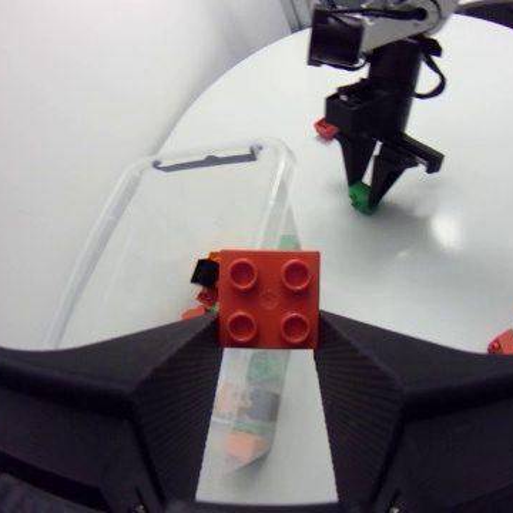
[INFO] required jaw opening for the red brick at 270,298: 3 cm
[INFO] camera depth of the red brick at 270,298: 10 cm
